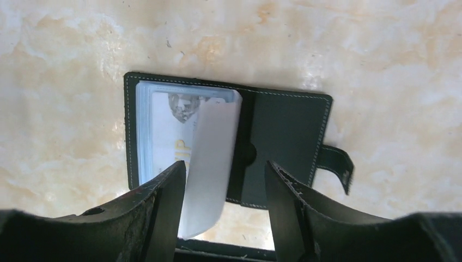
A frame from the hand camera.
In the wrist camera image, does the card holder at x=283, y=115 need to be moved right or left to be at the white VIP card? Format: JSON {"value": "left"}
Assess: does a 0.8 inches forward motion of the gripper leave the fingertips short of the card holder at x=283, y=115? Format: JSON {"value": true}
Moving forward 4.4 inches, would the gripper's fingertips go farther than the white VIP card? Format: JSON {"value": true}
